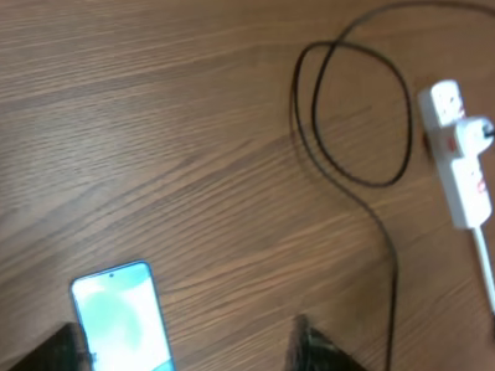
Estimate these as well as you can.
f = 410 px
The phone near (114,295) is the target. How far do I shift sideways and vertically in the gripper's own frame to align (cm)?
It's 7.4 cm left and 17.2 cm down in the gripper's frame.
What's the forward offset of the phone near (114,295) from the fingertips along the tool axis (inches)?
About 9.0 in.
